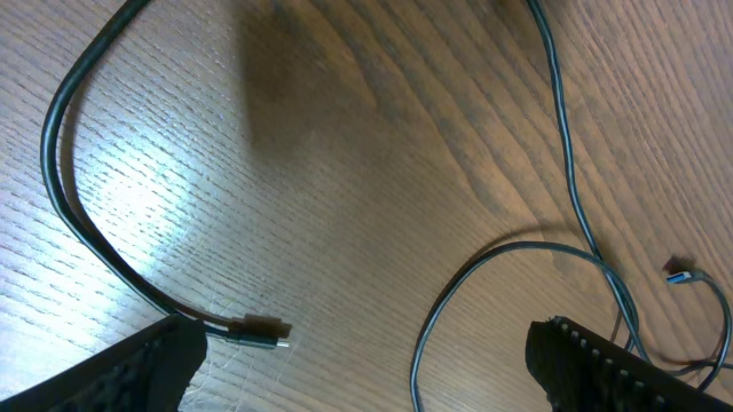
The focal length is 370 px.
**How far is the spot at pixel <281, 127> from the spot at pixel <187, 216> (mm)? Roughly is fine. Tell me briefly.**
It's about 61 millimeters.

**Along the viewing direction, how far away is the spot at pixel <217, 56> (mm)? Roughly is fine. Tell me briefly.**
Depth: 153 millimeters.

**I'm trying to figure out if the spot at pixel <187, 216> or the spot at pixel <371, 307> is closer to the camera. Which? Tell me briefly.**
I'd say the spot at pixel <187, 216>.

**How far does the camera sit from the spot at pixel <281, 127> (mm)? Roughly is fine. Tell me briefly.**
Estimated at 170 millimeters.

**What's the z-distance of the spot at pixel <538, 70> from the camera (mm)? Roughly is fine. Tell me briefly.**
195 millimeters.

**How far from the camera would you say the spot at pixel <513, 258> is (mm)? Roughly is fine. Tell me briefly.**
Around 236 millimeters.

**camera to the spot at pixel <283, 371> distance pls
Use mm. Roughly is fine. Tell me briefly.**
About 219 millimeters.

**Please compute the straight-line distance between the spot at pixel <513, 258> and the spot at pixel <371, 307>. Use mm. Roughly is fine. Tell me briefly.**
Looks like 96 millimeters.

